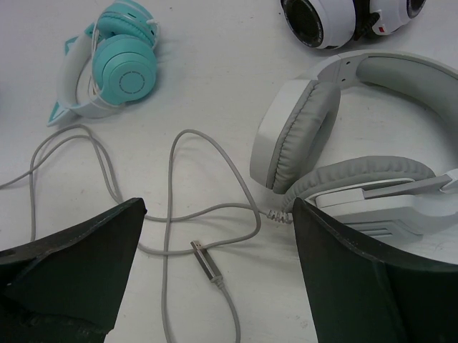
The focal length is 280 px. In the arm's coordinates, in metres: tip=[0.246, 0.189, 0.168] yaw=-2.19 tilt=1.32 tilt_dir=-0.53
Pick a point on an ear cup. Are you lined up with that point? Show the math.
Ear cup: pixel (369, 168)
Spot straight below the gripper: (270, 250)
Offset right in the picture: about 0.088 m
Offset up in the picture: about 0.035 m
Picture right, in the arm's axes = (cos(yaw), sin(yaw)) = (cos(-2.19), sin(-2.19)) = (-0.580, -0.814)
Picture up, in the arm's axes = (-sin(yaw), cos(yaw)) = (0.814, -0.580)
Move = offset right * picture right + offset up * picture up = 0.088 * (-0.580, -0.814) + 0.035 * (0.814, -0.580) = (-0.023, -0.092) m
New position = tip + move = (0.246, 0.189) + (-0.023, -0.092) = (0.223, 0.097) m
Distance to move = sqrt((-0.023)^2 + (-0.092)^2) = 0.095 m
Lined up (within 0.02 m)? 0.095 >= 0.02, so no
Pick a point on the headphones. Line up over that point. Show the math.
Headphones: pixel (124, 63)
Spot straight below the gripper: (270, 250)
Offset right in the picture: about -0.156 m
Offset up in the picture: about 0.221 m
Picture right, in the arm's axes = (cos(yaw), sin(yaw)) = (cos(-2.19), sin(-2.19)) = (-0.580, -0.814)
Picture up, in the arm's axes = (-sin(yaw), cos(yaw)) = (0.814, -0.580)
Move = offset right * picture right + offset up * picture up = -0.156 * (-0.580, -0.814) + 0.221 * (0.814, -0.580) = (0.270, -0.001) m
New position = tip + move = (0.246, 0.189) + (0.270, -0.001) = (0.516, 0.188) m
Distance to move = sqrt(0.270^2 + (-0.001)^2) = 0.270 m
Lined up before moving (within 0.02 m)? 0.270 >= 0.02, so no
